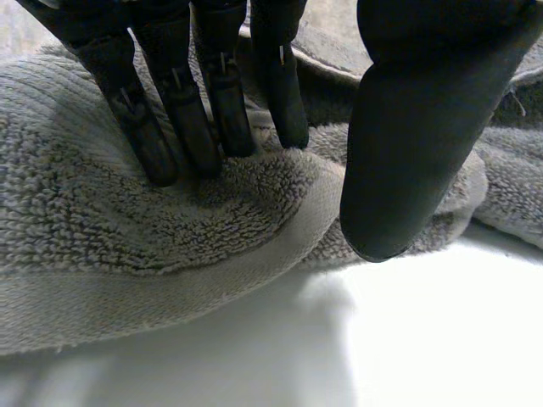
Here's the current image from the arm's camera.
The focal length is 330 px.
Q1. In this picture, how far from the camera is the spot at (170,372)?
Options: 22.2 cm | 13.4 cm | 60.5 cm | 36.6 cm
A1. 22.2 cm

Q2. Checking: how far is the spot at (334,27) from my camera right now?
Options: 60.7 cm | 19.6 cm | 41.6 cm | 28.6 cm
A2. 60.7 cm

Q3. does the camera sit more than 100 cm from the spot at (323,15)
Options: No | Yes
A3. No

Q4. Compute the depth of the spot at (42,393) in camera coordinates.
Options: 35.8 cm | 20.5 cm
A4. 20.5 cm

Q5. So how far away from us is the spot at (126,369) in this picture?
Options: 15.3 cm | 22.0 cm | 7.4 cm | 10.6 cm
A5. 22.0 cm

